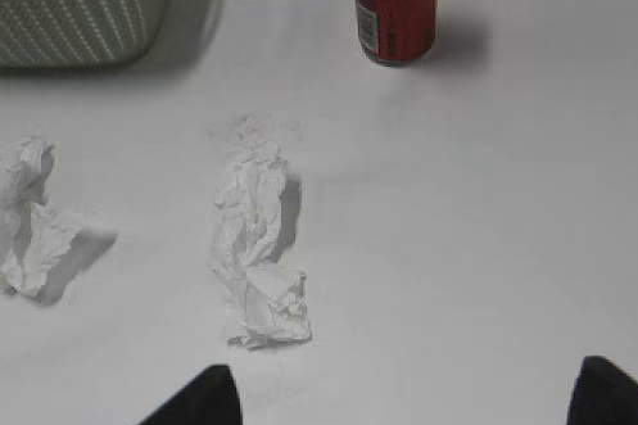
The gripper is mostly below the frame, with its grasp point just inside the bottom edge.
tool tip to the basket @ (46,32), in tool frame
Along the gripper's own axes, the basket is offset from the fingertips by 8.8 inches left, 2.0 inches up and 13.4 inches forward.
